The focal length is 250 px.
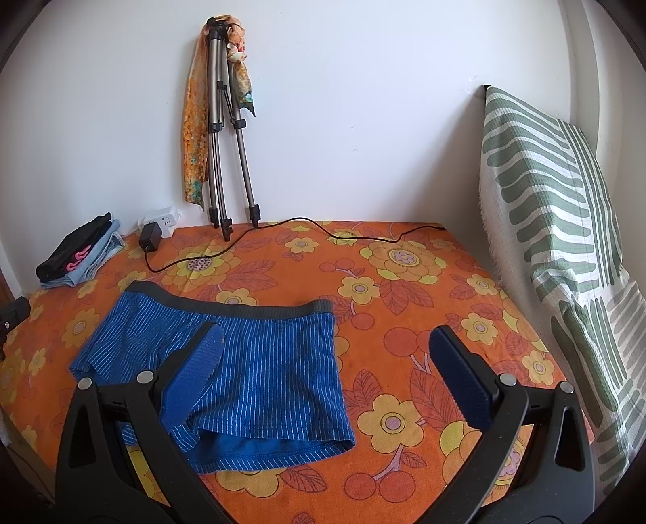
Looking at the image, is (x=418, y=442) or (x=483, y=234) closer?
(x=418, y=442)

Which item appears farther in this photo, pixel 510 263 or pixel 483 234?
pixel 483 234

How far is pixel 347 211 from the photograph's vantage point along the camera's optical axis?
62.3cm

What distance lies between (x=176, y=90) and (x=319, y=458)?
719 millimetres

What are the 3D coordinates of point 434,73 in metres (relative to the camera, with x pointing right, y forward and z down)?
(0.265, 0.443, -0.438)

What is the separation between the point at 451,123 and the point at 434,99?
7.6cm

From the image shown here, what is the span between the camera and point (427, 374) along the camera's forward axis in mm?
259

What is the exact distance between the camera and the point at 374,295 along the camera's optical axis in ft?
1.277

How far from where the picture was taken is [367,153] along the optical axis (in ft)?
1.802

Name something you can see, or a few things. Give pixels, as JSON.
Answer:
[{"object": "striped pillow", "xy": [557, 242]}]

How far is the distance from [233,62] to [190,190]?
12.17 inches

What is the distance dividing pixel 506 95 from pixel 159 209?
938mm

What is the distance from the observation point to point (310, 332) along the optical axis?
0.993ft

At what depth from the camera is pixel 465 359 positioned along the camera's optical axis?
7.6cm

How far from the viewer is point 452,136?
52.7cm

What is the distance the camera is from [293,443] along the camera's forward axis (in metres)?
0.187

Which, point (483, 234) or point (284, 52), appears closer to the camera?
point (284, 52)

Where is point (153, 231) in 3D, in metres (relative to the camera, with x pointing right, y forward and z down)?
(-0.404, 0.487, -0.055)
